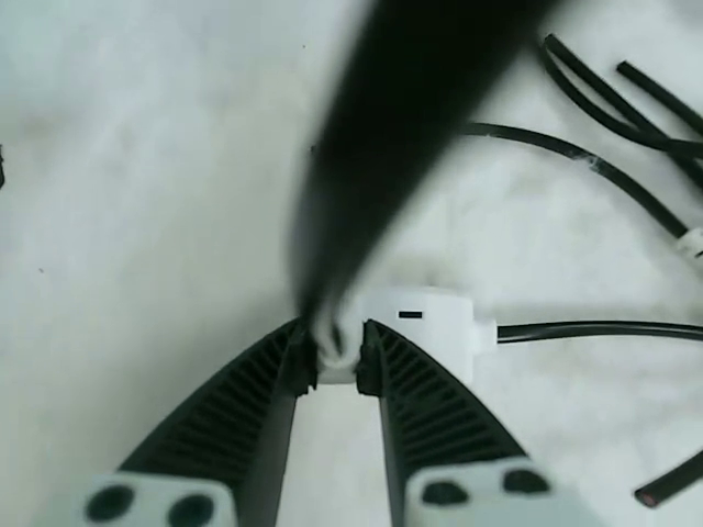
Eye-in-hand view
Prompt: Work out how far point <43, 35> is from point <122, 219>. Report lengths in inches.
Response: 3.3 inches.

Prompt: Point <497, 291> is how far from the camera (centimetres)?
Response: 16.3 centimetres.

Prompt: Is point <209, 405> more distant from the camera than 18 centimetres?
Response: No.

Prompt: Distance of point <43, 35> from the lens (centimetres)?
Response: 19.6 centimetres.

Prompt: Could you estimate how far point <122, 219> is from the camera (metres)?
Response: 0.181 metres.

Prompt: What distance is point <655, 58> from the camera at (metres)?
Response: 0.167 metres.

